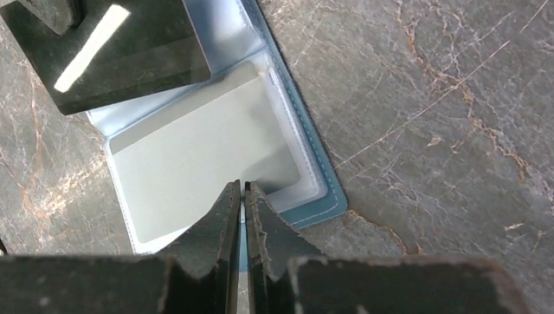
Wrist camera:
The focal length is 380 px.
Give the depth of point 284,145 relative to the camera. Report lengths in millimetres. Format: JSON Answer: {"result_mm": 152}
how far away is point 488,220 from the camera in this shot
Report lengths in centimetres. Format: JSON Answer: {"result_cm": 14.0}
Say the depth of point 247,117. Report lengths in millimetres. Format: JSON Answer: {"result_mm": 152}
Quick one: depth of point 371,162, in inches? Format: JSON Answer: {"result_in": 5.9}
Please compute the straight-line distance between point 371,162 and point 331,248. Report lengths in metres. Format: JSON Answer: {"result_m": 0.041}
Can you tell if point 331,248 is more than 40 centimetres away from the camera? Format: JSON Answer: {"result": false}
